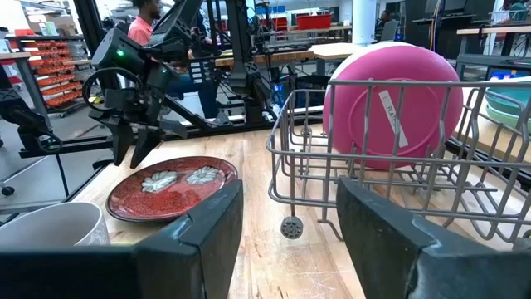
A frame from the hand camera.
Q1. Is the gripper's horizontal pixel coordinate smaller or larger than the mug's, when x is measured from the right edge of the camera image?
A1. smaller

Q2. Relative to the mug, is steering to the right a move away from or toward it?
A2. away from

